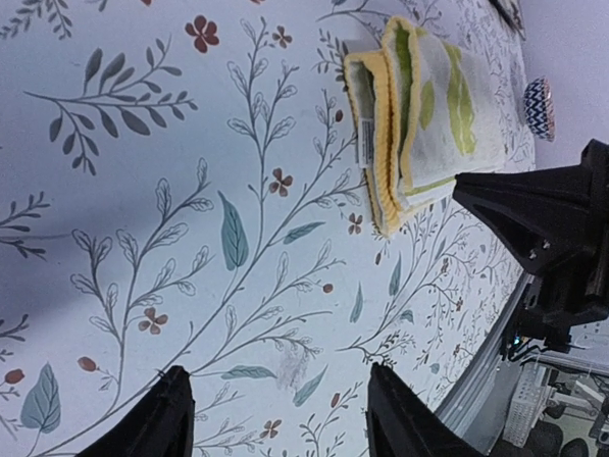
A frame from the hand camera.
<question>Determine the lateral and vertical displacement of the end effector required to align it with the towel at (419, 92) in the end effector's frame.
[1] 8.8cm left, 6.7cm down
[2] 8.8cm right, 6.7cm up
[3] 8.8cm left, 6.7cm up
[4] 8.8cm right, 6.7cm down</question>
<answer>[2]</answer>
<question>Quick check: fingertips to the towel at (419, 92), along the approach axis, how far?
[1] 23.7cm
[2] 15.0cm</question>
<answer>[2]</answer>
